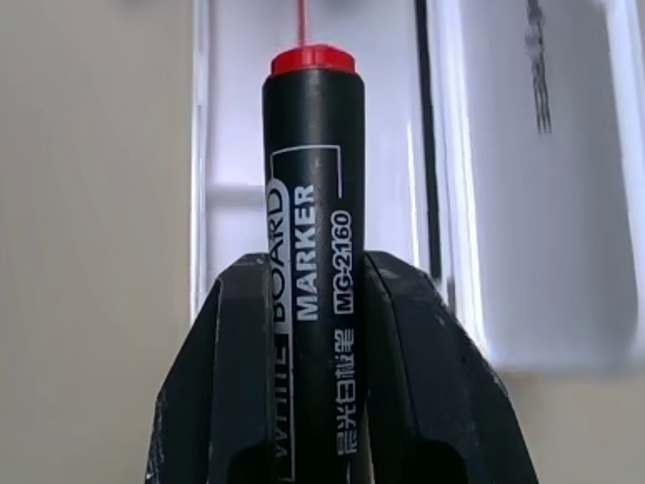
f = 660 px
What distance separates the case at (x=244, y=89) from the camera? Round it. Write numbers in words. twenty-four centimetres
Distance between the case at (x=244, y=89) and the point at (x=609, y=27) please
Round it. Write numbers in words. twelve centimetres
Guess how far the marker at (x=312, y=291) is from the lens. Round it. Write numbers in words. twelve centimetres
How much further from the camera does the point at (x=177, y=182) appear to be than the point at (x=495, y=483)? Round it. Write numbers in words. fifteen centimetres
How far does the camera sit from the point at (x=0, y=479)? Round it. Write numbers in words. nineteen centimetres
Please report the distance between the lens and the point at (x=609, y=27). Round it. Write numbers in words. nineteen centimetres
